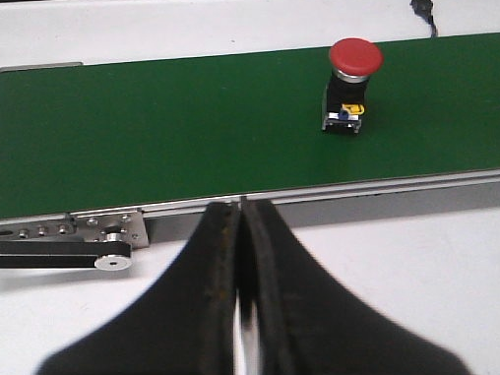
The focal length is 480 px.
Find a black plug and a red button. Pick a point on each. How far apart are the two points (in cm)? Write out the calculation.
Black plug: pixel (420, 1), depth ≈ 59.3 cm
Red button: pixel (355, 57), depth ≈ 35.8 cm
Gap across the image ≈ 16.9 cm
Depth gap = 59.3 − 35.8 = 23.5 cm
Total distance = √(gap across the image² + depth gap²) = √(16.9² + 23.5²) = 28.9 cm
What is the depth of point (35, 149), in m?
0.387
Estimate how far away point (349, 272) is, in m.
0.404
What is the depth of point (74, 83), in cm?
43.0
